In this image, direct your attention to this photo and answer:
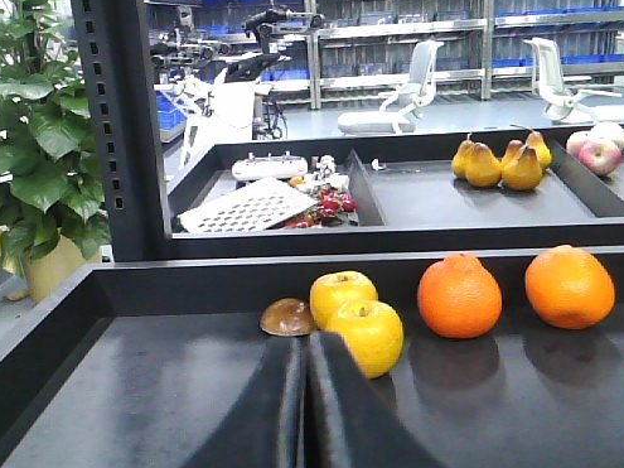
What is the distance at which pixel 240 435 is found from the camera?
80 mm

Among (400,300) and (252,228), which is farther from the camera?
(252,228)

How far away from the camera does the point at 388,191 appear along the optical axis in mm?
1369

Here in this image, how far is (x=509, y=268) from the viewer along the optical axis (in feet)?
2.608

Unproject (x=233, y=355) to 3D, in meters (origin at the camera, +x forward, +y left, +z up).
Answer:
(0.725, 0.093, -0.142)

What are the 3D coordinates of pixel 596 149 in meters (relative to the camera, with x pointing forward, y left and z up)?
(1.344, -0.612, 0.182)

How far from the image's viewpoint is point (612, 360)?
26.89 inches

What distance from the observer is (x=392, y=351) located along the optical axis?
64.8 cm

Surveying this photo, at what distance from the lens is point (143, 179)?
84.0cm

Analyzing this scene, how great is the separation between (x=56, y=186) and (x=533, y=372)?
185.2 cm

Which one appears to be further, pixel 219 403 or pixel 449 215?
pixel 449 215

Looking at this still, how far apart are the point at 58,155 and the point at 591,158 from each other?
1.592 m

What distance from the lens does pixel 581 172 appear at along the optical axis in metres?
1.293

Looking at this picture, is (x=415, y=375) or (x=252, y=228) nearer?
(x=415, y=375)

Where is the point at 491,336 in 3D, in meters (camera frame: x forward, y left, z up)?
(0.747, -0.213, -0.122)

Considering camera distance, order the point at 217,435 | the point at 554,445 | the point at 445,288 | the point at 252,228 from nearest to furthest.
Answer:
the point at 217,435, the point at 554,445, the point at 445,288, the point at 252,228

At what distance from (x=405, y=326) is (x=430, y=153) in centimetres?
89.5

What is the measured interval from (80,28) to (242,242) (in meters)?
0.364

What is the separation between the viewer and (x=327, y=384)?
94mm

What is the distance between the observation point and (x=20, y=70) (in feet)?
7.131

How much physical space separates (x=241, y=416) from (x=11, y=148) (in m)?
2.323

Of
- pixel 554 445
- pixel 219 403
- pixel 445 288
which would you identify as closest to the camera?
pixel 554 445

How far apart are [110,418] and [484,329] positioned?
42.0 centimetres
